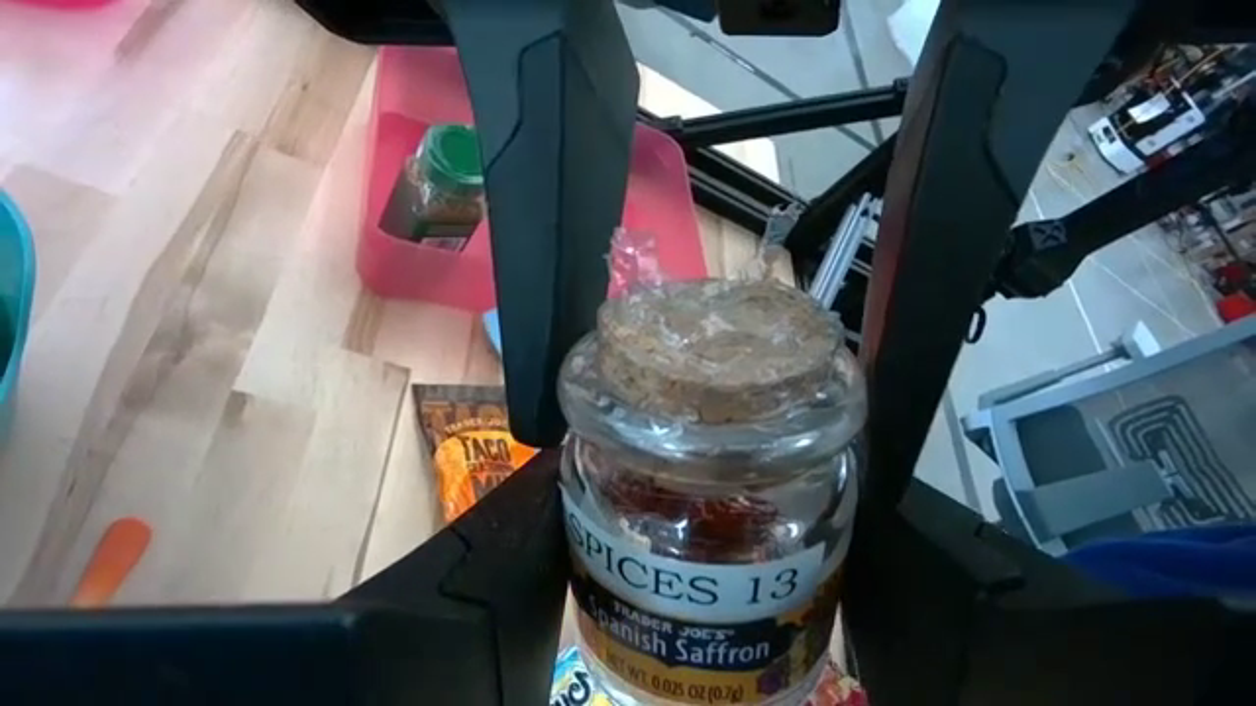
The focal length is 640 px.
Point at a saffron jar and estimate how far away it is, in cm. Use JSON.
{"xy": [711, 493], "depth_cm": 6.9}
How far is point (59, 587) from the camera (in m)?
0.267
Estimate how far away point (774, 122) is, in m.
0.574
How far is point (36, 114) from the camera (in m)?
0.347
